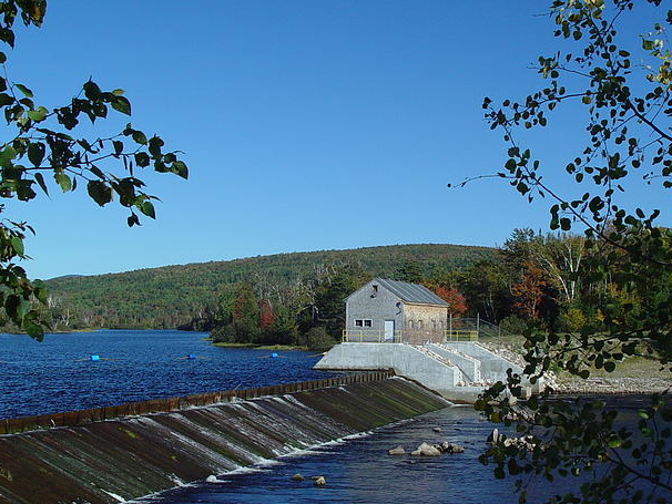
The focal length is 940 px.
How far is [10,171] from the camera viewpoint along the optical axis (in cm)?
378

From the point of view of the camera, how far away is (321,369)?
69628 millimetres

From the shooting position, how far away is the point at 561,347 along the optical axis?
5053 millimetres

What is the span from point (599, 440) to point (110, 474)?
21.4 m

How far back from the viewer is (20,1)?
14.6ft

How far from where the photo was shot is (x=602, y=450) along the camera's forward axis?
16.1 feet

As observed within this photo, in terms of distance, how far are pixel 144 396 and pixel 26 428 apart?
33.7 m

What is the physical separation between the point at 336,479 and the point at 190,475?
428 centimetres

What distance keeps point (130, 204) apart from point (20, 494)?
1888cm

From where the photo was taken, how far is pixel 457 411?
5216cm

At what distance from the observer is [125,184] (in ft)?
12.7

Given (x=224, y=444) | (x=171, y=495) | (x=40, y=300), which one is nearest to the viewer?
(x=40, y=300)

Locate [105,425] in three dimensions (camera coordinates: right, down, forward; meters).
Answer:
(-6.65, 5.05, 27.62)

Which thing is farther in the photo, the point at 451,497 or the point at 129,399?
the point at 129,399

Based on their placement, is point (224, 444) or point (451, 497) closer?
point (451, 497)

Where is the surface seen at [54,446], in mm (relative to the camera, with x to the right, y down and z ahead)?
(-7102, 4942, 24181)

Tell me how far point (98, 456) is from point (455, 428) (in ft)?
71.2

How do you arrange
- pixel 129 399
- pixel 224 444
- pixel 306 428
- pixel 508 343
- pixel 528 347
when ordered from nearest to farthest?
pixel 528 347, pixel 224 444, pixel 306 428, pixel 129 399, pixel 508 343

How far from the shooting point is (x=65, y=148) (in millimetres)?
3891

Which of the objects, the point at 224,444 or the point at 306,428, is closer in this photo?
the point at 224,444

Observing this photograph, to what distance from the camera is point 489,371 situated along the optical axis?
63.1 m

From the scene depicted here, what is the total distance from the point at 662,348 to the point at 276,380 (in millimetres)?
64998

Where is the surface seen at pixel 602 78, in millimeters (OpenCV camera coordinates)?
(1601, -1045, 5621)
